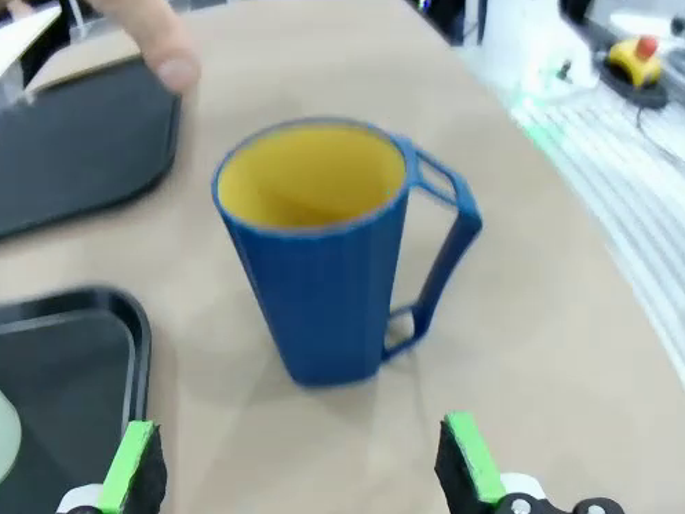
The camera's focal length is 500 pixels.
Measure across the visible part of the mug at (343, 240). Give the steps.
Real span: about 10.0 cm
Endpoints: (250, 281), (468, 188)
Span in pixels = sqrt((468 - 250)^2 + (281 - 188)^2) = 237 px
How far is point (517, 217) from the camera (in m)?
0.329
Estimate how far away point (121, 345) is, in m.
0.292
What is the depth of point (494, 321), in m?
0.274
